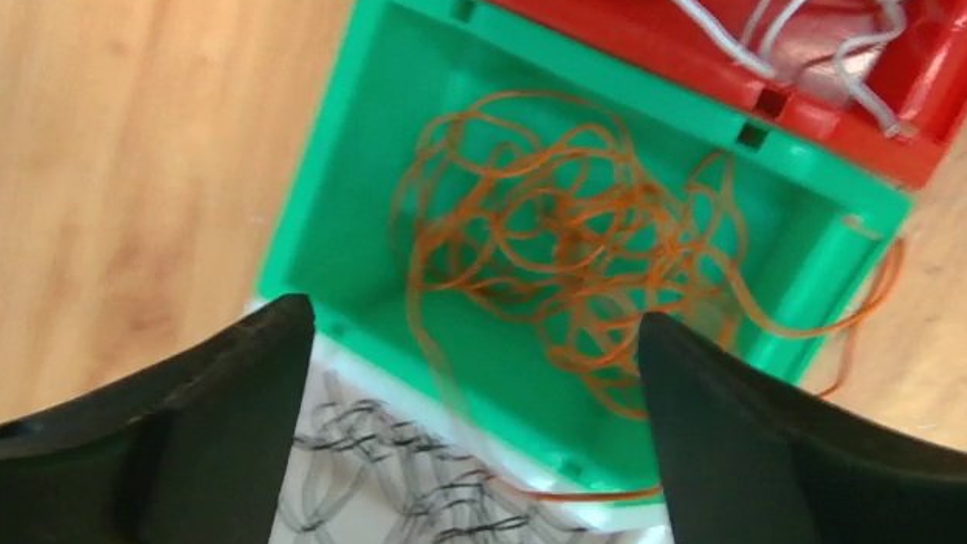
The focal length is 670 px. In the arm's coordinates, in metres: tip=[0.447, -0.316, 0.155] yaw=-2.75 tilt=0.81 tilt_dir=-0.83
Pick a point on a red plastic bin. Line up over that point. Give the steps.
Red plastic bin: pixel (668, 48)
Spot straight below the gripper: (582, 247)
Gap right in the picture ≈ 0.034 m
Gap up in the picture ≈ 0.065 m
Picture right, in the arm's axes = (cos(yaw), sin(yaw)) = (cos(-2.75), sin(-2.75)) = (-0.924, -0.382)
Picture up, in the arm's axes = (-sin(yaw), cos(yaw)) = (0.382, -0.924)
Move = gap right * picture right + gap up * picture up = 0.034 * (-0.924, -0.382) + 0.065 * (0.382, -0.924) = (-0.007, -0.073) m
Target = tip + move = (0.447, -0.316) + (-0.007, -0.073) = (0.440, -0.389) m
Length of the move = sqrt((-0.007)^2 + (-0.073)^2) = 0.073 m
Lined up before the move (within 0.02 m)? 0.073 >= 0.02, so no
